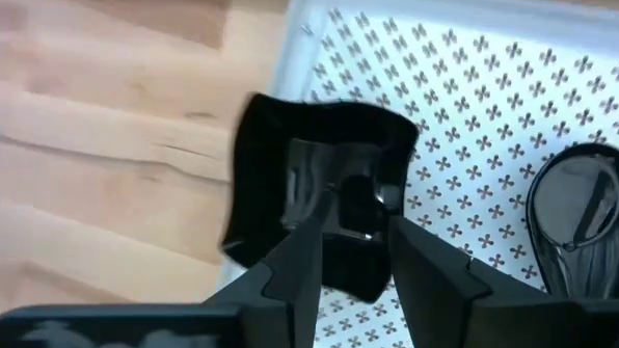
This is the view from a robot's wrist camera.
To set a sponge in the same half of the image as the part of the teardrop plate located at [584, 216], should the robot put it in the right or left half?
right
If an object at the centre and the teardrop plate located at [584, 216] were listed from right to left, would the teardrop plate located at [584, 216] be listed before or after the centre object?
before
